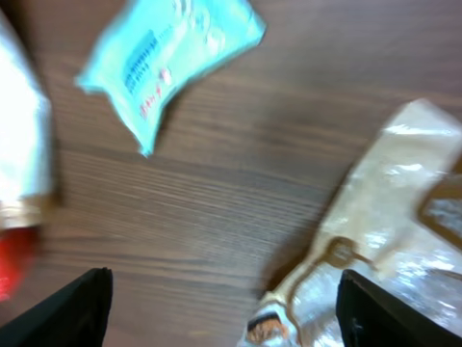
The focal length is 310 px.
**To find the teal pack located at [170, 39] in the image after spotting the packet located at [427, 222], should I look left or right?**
Left.

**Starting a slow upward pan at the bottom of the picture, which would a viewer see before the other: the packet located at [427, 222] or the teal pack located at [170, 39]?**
The packet.

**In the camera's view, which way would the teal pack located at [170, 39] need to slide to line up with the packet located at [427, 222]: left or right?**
Right.

